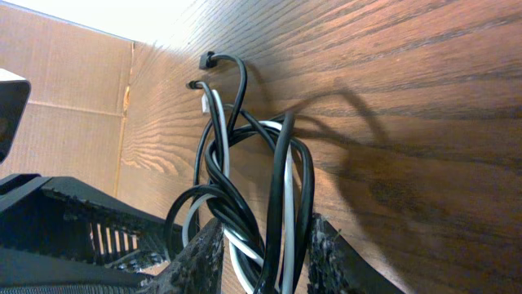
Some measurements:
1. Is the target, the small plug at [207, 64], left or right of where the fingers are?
Left
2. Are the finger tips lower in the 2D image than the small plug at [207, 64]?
Yes
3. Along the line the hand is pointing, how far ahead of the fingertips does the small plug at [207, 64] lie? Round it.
~7 inches
